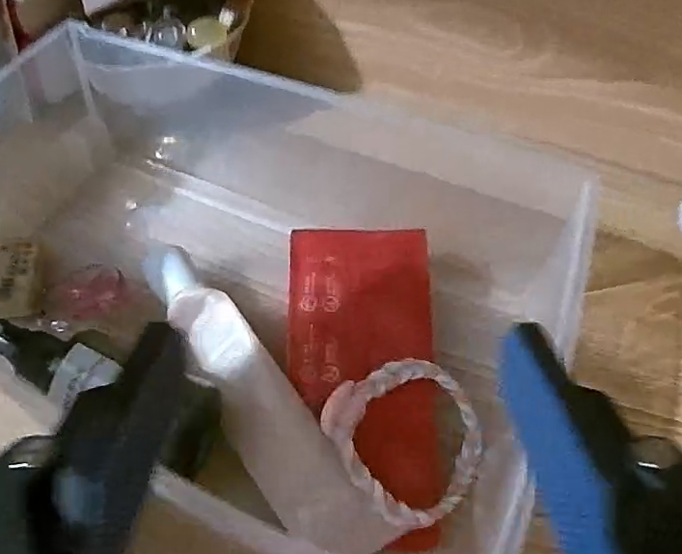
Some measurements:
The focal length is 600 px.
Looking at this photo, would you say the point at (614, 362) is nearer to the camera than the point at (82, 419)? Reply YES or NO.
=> NO
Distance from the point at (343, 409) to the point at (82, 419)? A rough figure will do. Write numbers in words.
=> Twelve centimetres
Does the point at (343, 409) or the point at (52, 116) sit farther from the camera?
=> The point at (52, 116)
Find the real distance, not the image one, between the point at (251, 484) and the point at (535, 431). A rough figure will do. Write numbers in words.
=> Thirteen centimetres
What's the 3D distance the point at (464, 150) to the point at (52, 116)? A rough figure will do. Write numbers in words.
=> Twenty centimetres
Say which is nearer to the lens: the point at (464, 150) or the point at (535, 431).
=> The point at (535, 431)
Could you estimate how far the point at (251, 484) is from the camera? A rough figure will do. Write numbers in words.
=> Twenty centimetres
